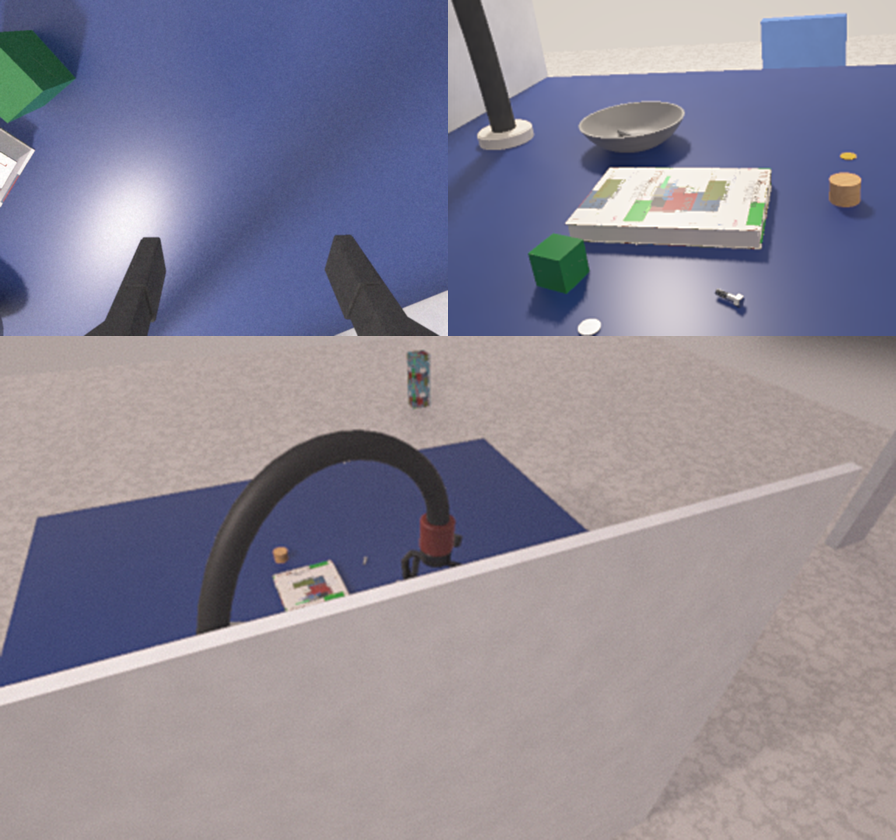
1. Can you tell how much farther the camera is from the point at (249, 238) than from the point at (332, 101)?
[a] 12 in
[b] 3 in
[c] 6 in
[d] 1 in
[b] 3 in
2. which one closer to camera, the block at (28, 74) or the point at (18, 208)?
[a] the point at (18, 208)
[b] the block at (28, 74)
[b] the block at (28, 74)
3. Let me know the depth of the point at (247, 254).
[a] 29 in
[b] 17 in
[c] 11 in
[c] 11 in
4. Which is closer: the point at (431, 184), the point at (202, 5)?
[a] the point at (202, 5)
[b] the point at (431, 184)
[a] the point at (202, 5)
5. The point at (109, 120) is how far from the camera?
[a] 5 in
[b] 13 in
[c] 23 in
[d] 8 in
[d] 8 in
